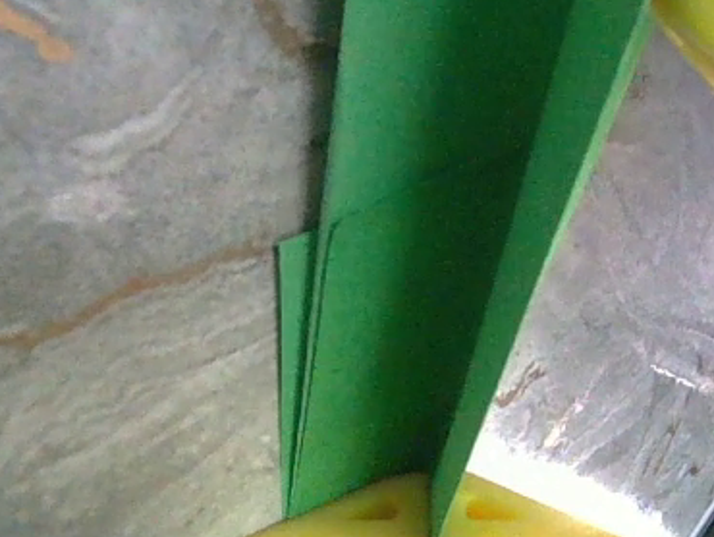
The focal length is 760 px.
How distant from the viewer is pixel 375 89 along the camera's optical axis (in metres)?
0.063

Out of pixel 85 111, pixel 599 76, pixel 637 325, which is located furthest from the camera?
pixel 637 325

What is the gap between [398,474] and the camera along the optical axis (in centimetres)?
8.9

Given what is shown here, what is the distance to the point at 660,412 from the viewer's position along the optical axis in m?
0.166

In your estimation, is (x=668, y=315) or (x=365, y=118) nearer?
(x=365, y=118)

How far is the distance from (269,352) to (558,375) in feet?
0.205

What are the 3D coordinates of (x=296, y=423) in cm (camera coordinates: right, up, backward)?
(-0.6, -1.5, -7.5)

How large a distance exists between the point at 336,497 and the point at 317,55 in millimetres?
48

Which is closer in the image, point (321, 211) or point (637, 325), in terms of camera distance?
point (321, 211)

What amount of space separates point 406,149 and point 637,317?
0.081 m

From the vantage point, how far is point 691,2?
0.197ft

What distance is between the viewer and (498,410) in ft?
0.347

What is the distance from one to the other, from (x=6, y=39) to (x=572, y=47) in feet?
0.169

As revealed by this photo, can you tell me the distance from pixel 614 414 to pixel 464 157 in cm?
8.8

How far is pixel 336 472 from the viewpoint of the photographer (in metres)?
0.082

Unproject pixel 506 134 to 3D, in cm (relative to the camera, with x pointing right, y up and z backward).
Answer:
(1.5, 1.4, -7.6)

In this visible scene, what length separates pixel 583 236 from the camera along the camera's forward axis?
0.105 metres

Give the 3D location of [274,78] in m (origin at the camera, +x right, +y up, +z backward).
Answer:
(-0.006, 0.014, -0.057)

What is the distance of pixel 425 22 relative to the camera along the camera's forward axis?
6.3 cm

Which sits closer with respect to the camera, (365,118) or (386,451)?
(365,118)

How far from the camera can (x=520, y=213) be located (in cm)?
8.1

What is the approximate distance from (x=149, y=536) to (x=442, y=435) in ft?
0.127

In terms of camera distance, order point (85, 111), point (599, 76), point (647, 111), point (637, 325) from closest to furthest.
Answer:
point (85, 111)
point (599, 76)
point (647, 111)
point (637, 325)
